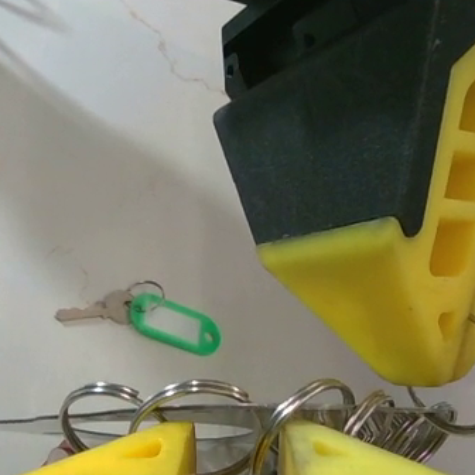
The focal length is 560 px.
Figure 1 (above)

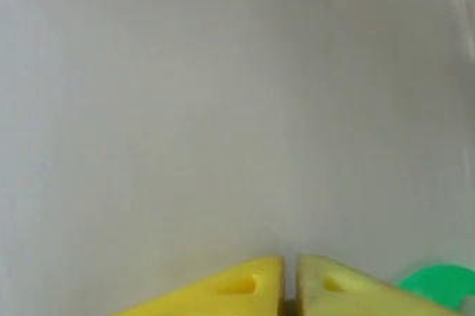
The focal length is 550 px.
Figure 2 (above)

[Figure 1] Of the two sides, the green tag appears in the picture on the left.
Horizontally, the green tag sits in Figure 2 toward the right.
